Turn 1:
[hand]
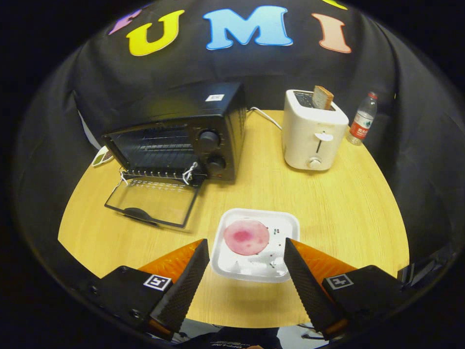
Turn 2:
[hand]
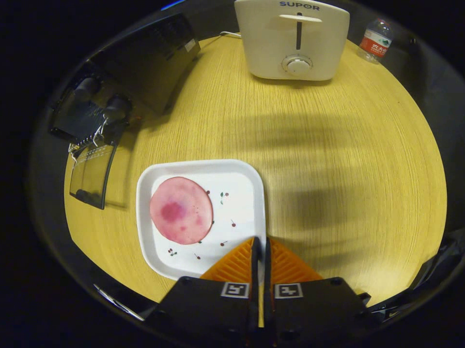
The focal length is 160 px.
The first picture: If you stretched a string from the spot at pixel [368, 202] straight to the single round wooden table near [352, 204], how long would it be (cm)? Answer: 5.0 cm
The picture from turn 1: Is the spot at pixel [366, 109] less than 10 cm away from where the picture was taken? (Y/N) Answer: N
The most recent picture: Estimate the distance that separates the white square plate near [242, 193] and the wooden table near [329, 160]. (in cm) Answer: 9.5 cm
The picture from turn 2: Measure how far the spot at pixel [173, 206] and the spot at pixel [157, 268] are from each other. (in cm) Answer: 9.7 cm
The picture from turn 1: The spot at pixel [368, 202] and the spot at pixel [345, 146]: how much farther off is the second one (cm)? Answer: 15.3 cm
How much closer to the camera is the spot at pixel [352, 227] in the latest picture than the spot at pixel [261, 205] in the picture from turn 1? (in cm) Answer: 19.9 cm
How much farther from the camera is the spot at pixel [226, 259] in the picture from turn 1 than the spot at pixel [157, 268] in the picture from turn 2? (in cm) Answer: 9.6 cm
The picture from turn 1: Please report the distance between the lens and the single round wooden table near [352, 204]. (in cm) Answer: 26.7 cm
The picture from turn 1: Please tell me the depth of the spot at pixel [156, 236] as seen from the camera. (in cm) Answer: 28.0 cm
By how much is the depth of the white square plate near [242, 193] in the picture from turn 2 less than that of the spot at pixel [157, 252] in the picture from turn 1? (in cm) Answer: 10.3 cm
